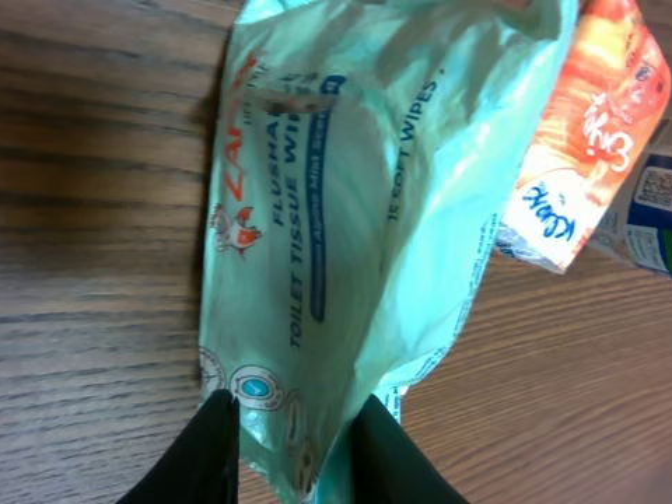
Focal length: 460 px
Question: If the teal wipes pack @ 384,98 stays put, does the packet @ 613,84 need a nudge closer to the camera or farther from the camera to meet it?
Answer: closer

Question: Is the teal wipes pack @ 384,98 to the left or right of the gripper in the image?
Answer: right

Question: in the frame, does the packet @ 613,84 sit left or right of the teal wipes pack @ 384,98?
Answer: right

